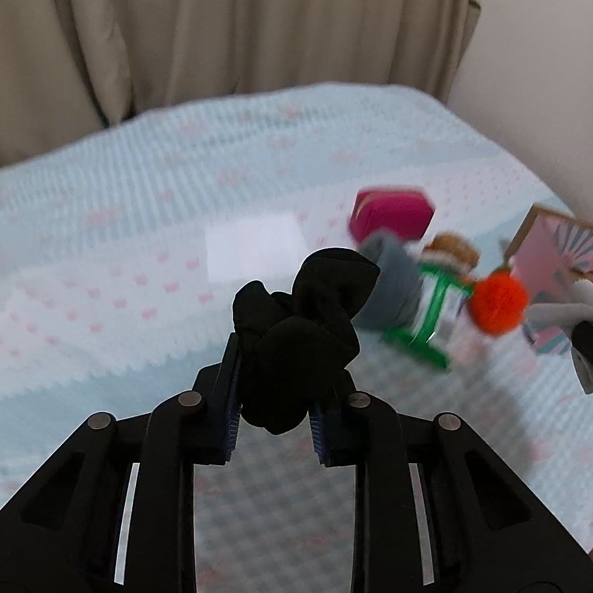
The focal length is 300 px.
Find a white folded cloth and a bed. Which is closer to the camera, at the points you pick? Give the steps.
White folded cloth: at (255, 251), depth ≈ 34.6 cm
Bed: at (55, 359), depth ≈ 24.3 cm
Depths: 24.3 < 34.6
Answer: bed
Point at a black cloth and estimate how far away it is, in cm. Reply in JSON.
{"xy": [299, 330], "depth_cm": 8.4}
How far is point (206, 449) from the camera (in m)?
0.062
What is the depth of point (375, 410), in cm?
7.0
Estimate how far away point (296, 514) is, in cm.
17.4
